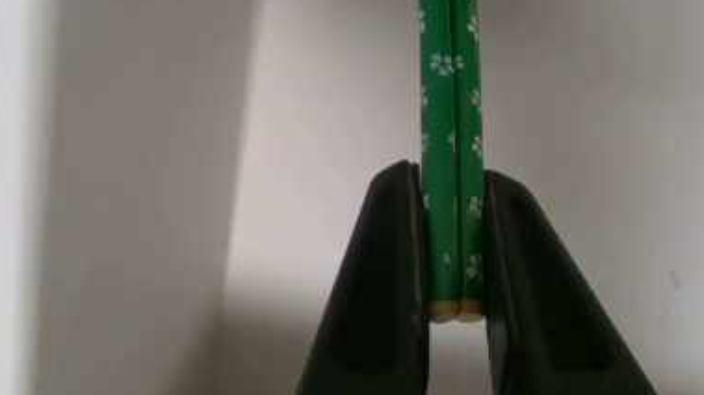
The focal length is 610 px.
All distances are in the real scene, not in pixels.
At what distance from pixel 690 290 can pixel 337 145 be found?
16.4 cm

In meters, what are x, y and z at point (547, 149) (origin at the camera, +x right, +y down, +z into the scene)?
(0.080, -0.020, 0.244)

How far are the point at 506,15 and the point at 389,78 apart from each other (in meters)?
0.053

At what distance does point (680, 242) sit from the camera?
243 mm

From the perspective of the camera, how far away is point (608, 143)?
0.238 metres

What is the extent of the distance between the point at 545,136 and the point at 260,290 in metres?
0.147

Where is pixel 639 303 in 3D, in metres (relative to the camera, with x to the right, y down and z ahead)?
(0.126, 0.047, 0.256)

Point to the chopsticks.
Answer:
(446, 75)

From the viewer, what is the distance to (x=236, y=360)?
0.963 feet

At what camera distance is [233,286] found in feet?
0.946

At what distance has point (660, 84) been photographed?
0.227 meters

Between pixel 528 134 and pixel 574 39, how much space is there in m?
0.041

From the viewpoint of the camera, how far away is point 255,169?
10.73 inches

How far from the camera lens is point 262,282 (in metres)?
0.288

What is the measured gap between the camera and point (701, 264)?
0.802 feet
